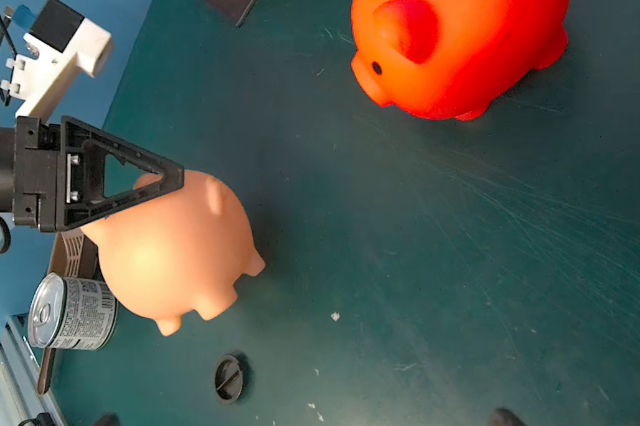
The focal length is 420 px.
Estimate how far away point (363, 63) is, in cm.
24.8
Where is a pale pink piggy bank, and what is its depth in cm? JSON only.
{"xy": [175, 247], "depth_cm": 28.4}
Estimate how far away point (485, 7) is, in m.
0.201
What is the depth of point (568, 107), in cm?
24.3
